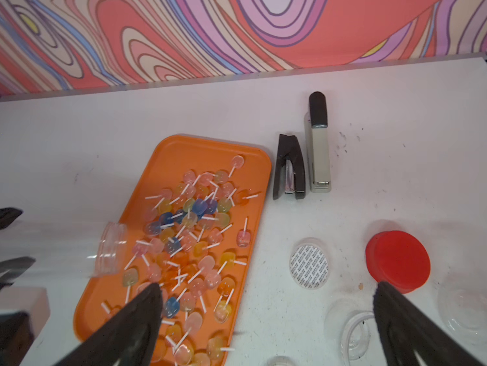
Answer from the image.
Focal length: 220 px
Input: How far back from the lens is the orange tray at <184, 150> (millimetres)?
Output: 411 millimetres
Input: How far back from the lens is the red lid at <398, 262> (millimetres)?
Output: 272 millimetres
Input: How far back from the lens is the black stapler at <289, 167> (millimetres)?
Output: 353 millimetres
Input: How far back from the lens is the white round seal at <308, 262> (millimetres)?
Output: 309 millimetres
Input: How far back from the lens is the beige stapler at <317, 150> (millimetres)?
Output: 338 millimetres
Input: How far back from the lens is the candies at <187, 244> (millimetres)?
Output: 331 millimetres
